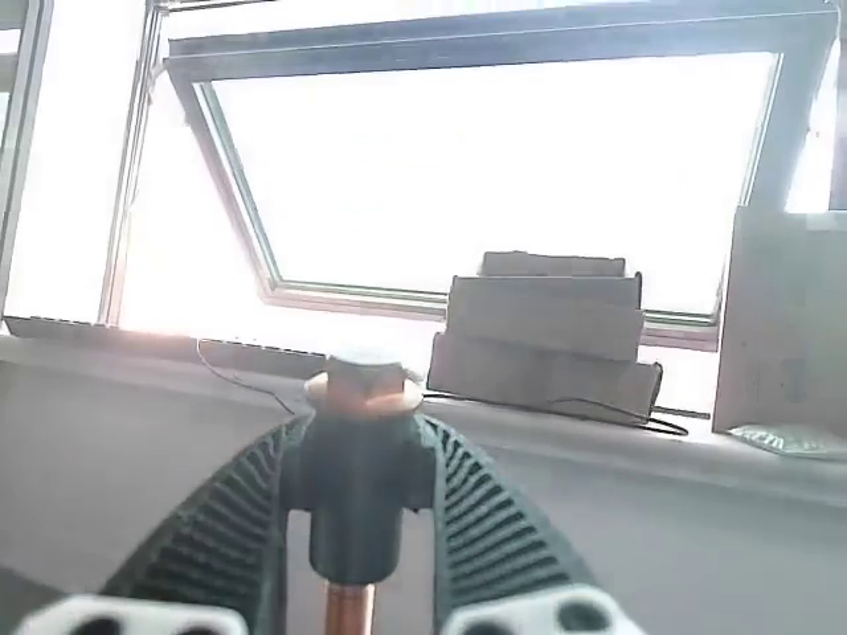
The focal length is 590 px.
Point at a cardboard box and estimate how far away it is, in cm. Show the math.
Location: (471, 367)
Opposite edges: (431, 362), (655, 396)
Span in the image = sqrt((655 - 431)**2 + (396 - 362)**2) = 227 px
Real span ~ 18.1 cm
Depth = focal length * real span / span in the image = 590 * 18.1 / 227 = 47.0 cm
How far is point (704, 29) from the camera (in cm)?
54.2
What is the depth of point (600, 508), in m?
0.474
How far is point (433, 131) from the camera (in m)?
0.729
